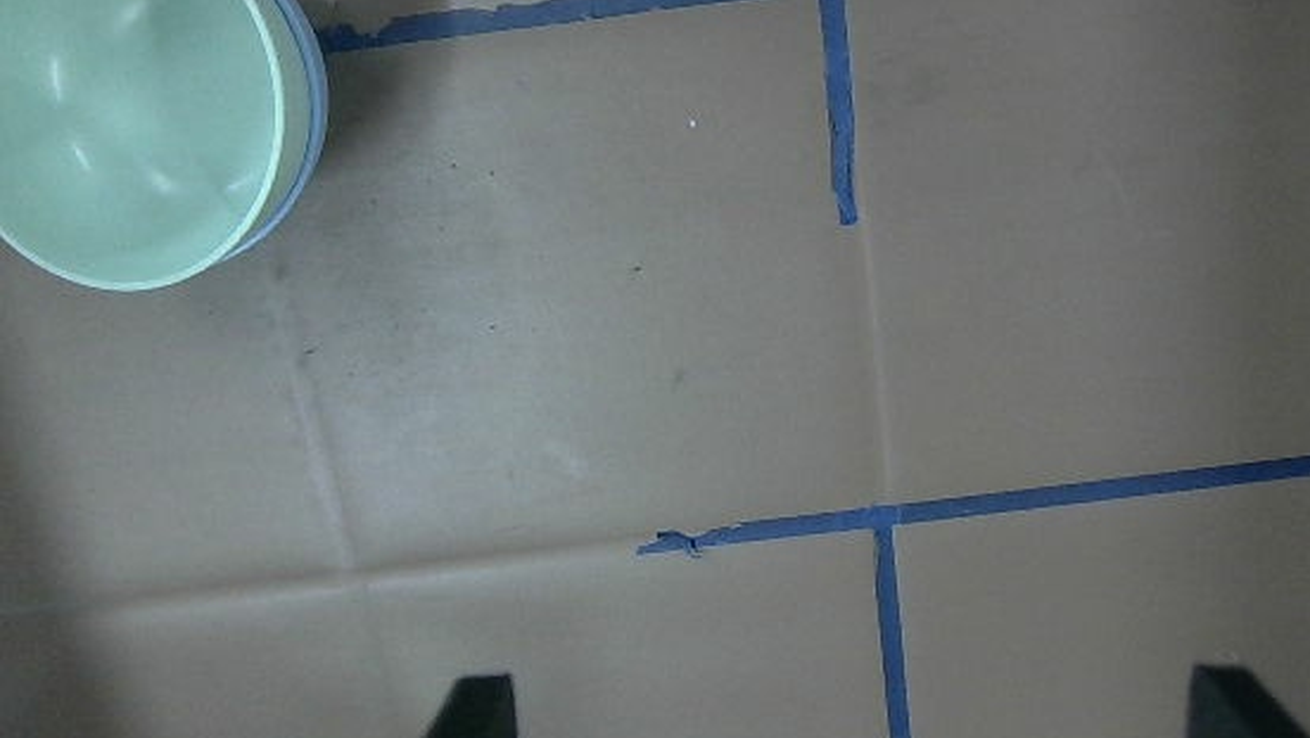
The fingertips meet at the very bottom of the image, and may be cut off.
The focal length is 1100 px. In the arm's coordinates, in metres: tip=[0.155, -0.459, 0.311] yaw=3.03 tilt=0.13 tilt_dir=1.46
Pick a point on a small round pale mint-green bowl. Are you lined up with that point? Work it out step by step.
Small round pale mint-green bowl: pixel (160, 60)
Where the gripper would land: (794, 271)
Error right in the picture ~ -0.248 m
Error up in the picture ~ 0.092 m
Picture right, in the arm's axes = (cos(yaw), sin(yaw)) = (cos(3.03), sin(3.03)) = (-0.994, 0.111)
Picture up, in the arm's axes = (-sin(yaw), cos(yaw)) = (-0.111, -0.994)
Move = error right * picture right + error up * picture up = -0.248 * (-0.994, 0.111) + 0.092 * (-0.111, -0.994) = (0.236, -0.119) m
Target = tip + move = (0.155, -0.459) + (0.236, -0.119) = (0.391, -0.578) m
Length of the move = sqrt(0.236**2 + (-0.119)**2) = 0.264 m
Lined up (within 0.02 m)? 0.264 >= 0.02, so no
